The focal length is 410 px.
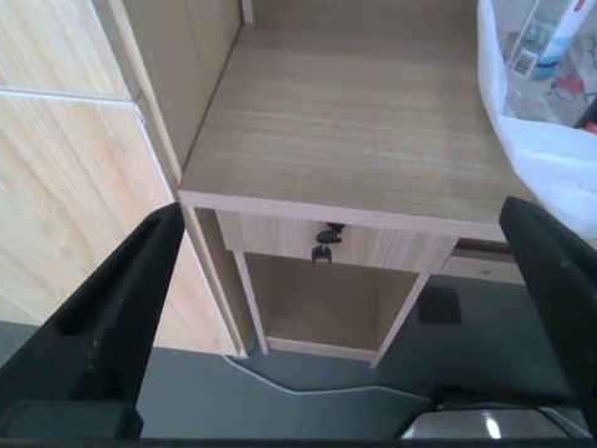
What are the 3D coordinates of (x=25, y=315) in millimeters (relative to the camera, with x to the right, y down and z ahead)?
(-629, 212, 944)

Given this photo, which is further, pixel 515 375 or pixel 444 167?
pixel 515 375

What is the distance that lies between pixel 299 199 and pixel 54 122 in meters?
0.242

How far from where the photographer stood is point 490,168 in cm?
46.0

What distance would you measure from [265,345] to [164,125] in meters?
0.696

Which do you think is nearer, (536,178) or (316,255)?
(536,178)

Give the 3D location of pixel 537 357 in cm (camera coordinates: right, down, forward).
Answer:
(61.5, 34.4, 104.0)

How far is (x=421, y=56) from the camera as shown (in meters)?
0.578

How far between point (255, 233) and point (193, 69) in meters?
0.200

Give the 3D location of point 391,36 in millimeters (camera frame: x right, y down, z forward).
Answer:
(136, -273, 605)

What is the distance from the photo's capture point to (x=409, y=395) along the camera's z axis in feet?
3.250

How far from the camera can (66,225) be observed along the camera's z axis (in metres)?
0.545

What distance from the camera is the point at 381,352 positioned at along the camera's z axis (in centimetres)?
89.9

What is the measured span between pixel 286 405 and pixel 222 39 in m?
0.811

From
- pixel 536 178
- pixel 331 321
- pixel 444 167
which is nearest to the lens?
pixel 536 178

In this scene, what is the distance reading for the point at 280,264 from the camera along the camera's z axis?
1042 millimetres

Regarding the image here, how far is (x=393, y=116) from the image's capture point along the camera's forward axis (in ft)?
1.658

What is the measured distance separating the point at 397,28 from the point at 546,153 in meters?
0.340

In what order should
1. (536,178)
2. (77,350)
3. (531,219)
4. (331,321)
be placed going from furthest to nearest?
1. (331,321)
2. (536,178)
3. (531,219)
4. (77,350)

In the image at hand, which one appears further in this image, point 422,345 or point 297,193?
point 422,345

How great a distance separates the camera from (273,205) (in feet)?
1.432

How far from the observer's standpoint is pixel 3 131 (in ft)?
1.327

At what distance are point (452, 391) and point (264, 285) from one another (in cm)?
54.8
